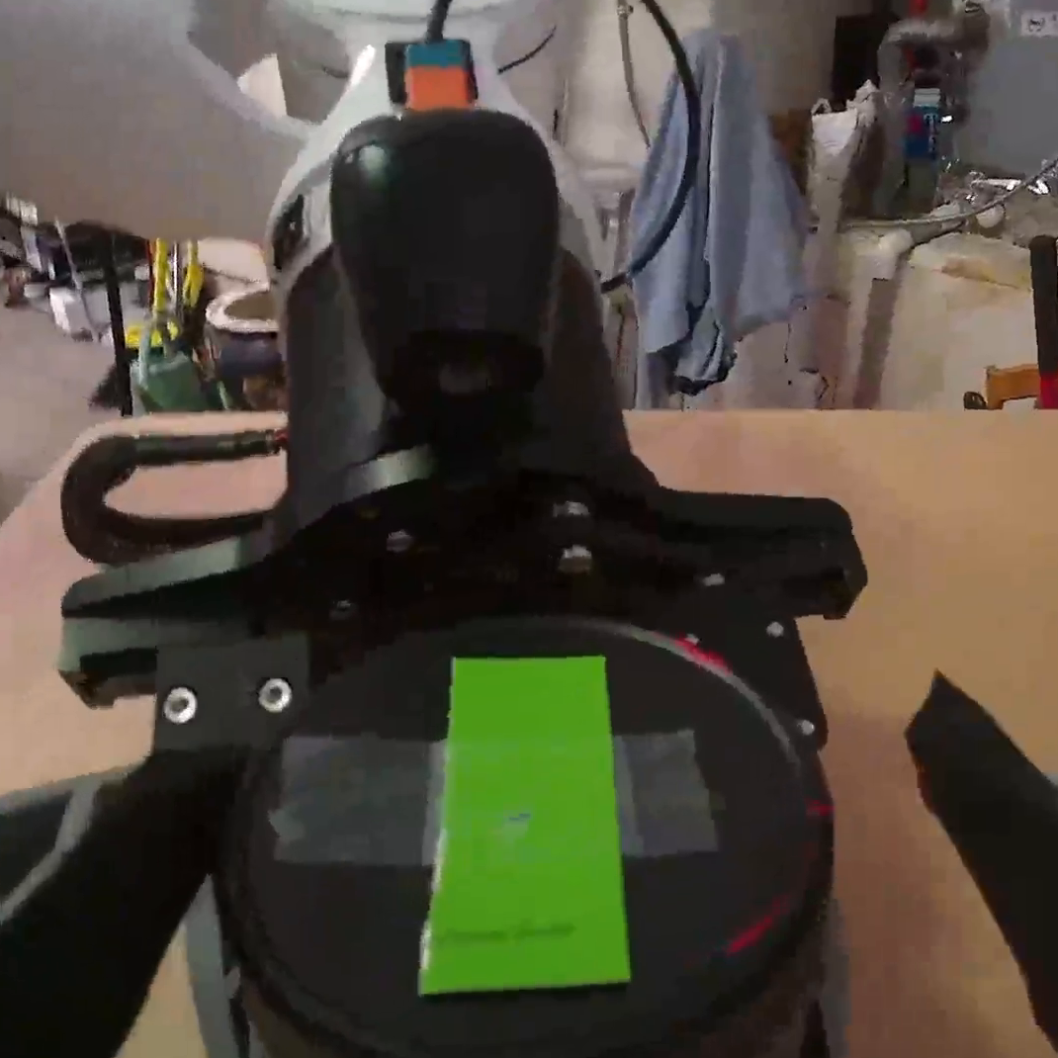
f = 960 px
If someone who confuses left with right were asked to point at the object on the left here, which would they point at, the green strip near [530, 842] or the black lid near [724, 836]?
a. the green strip
b. the black lid
b.
Would pushing the black lid to the right, as seen from the camera, move it toward the green strip?
a. no
b. yes
a.
